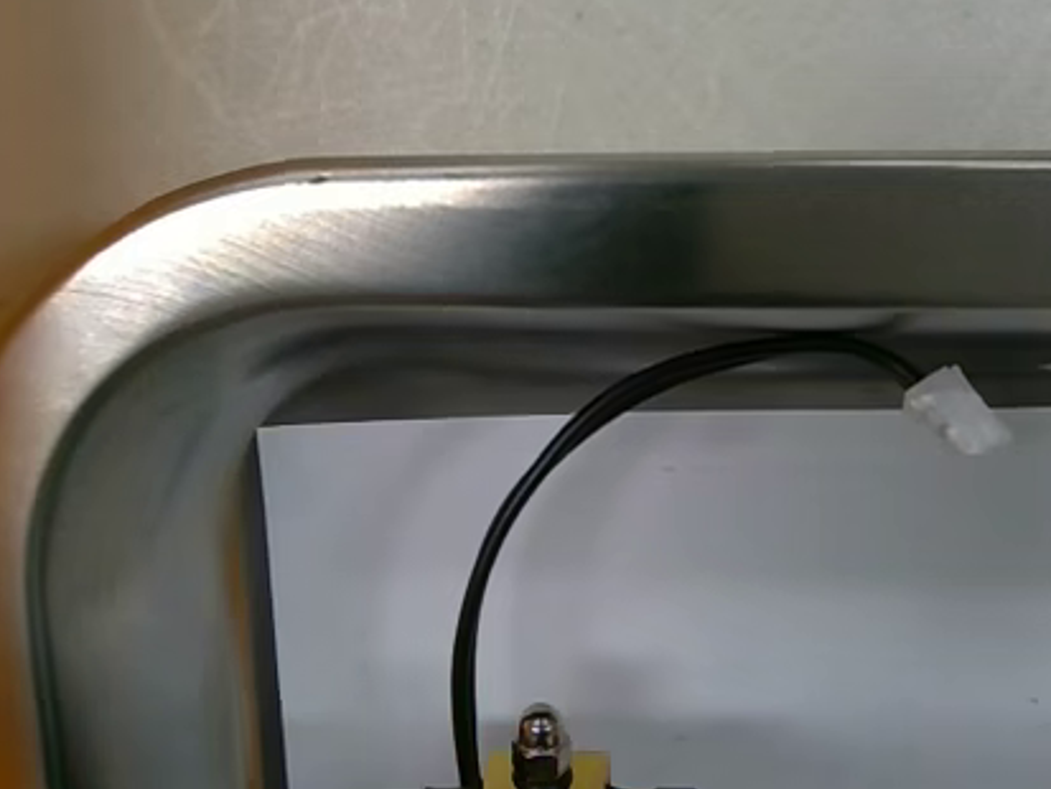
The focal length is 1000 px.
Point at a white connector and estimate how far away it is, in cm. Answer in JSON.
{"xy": [950, 411], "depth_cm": 11.2}
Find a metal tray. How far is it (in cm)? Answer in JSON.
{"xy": [599, 225], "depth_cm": 8.1}
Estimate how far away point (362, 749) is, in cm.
12.0
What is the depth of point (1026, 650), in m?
0.117
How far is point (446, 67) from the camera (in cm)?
11.0
